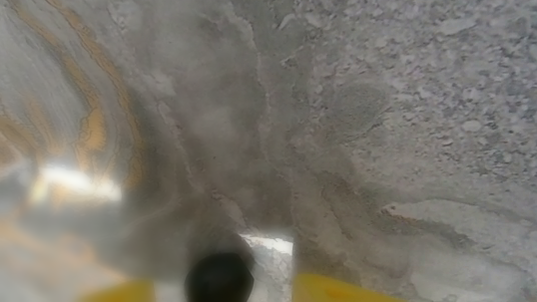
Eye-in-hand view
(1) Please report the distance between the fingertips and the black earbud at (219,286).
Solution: Around 0.4 cm
